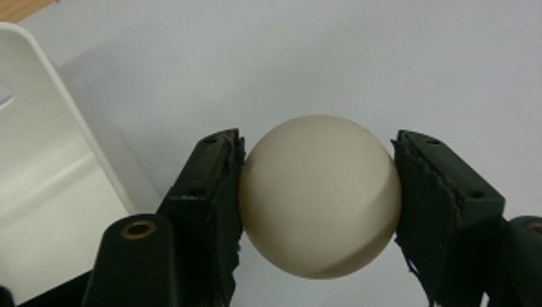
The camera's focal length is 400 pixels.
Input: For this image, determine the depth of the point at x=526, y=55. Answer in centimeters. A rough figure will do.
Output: 25 cm
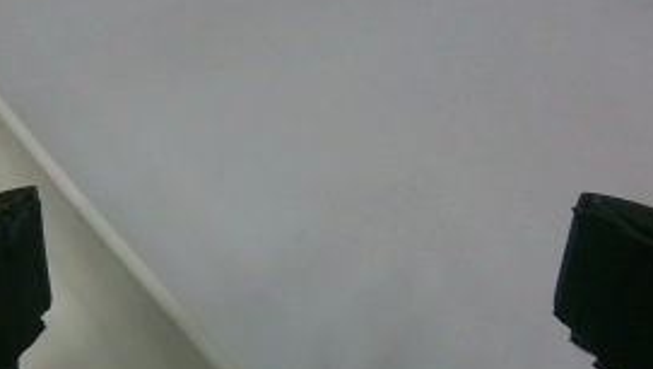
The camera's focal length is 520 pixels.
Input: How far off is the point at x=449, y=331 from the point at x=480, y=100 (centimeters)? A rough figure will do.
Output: 14 cm
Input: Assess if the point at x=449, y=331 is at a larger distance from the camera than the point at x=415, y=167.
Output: No
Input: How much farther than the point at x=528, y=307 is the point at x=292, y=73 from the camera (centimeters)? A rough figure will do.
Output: 8 cm
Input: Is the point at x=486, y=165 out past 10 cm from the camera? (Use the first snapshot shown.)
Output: Yes
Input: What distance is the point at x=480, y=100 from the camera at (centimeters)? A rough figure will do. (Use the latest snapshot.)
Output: 30 cm
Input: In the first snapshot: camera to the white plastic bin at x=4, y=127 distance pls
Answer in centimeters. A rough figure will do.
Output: 21 cm
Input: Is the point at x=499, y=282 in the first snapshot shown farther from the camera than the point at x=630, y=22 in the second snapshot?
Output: No
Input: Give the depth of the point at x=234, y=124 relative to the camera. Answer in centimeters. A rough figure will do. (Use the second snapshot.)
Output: 26 cm
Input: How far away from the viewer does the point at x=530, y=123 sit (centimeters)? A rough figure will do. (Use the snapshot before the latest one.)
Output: 24 cm
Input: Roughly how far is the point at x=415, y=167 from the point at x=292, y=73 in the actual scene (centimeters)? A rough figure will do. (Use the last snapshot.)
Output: 9 cm
